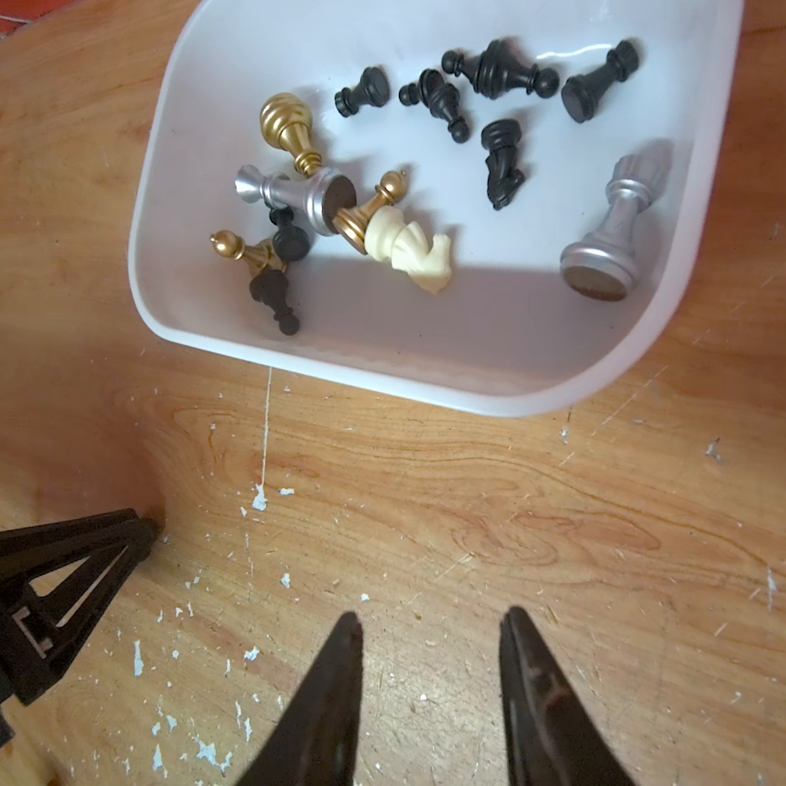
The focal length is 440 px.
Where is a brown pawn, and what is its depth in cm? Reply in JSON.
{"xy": [393, 187], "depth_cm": 21.9}
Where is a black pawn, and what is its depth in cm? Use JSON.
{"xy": [585, 88], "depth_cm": 17.6}
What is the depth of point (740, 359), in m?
0.157
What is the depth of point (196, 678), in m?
0.258
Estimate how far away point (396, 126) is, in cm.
23.2
